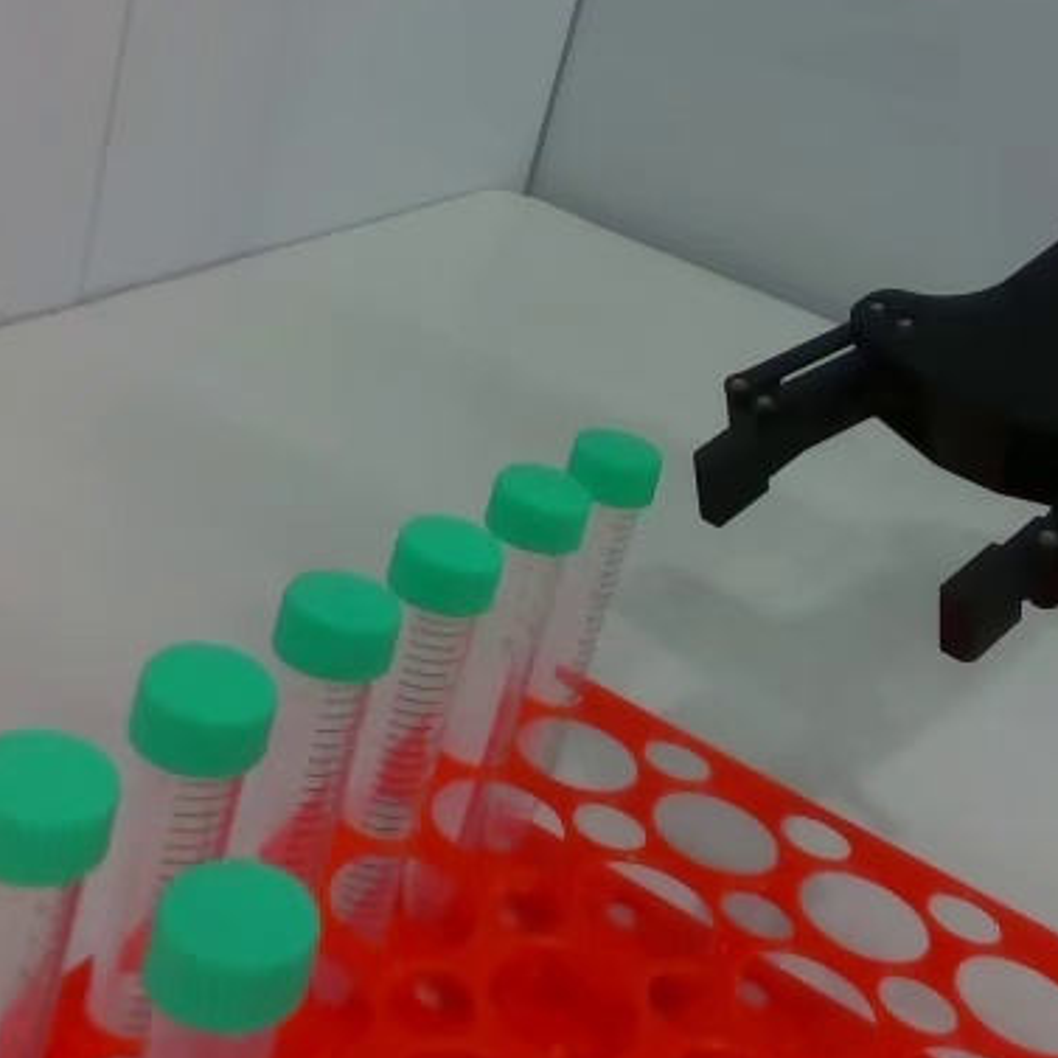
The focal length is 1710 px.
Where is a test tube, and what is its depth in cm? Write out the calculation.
Pixel: (237, 938)
Edge pixels: (149, 992), (297, 1007)
Span in pixels = sqrt((297 - 149)**2 + (1007 - 992)**2) = 149 px
True span ~ 1.7 cm
Depth = focal length * true span / span in pixels = 1710 * 1.7 / 149 = 19.5 cm
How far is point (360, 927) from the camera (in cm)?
32.5
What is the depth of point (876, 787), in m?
0.501
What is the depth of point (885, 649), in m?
0.583
